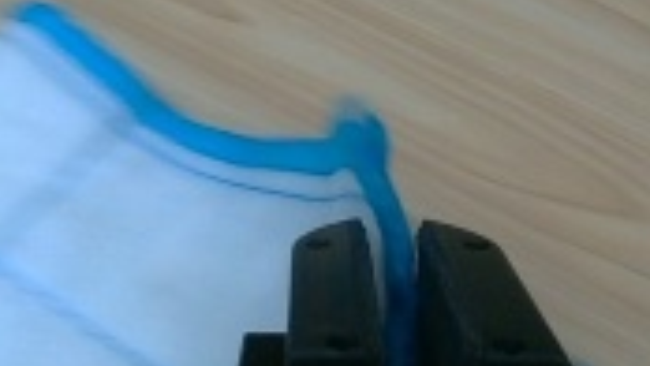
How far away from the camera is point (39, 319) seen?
0.15 m

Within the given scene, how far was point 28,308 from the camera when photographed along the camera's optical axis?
0.15 m

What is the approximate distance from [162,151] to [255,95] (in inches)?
0.97

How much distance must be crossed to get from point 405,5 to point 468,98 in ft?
0.10

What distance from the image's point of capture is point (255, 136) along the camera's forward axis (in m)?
0.17

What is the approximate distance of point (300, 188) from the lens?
16.5 cm

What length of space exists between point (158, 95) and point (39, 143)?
0.03m

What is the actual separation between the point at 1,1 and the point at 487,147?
0.384 ft

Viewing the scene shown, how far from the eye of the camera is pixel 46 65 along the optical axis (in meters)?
0.18

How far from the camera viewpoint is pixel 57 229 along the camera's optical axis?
0.16 m

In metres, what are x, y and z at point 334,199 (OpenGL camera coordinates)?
(0.002, -0.004, -0.164)

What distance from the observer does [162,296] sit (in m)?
0.14

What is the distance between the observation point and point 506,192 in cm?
16.8

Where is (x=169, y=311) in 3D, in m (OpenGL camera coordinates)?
(-0.028, -0.023, -0.142)

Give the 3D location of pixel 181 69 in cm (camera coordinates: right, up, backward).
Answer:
(-3.2, 2.5, -18.4)

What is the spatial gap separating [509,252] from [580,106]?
43 millimetres

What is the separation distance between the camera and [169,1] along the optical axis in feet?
0.64
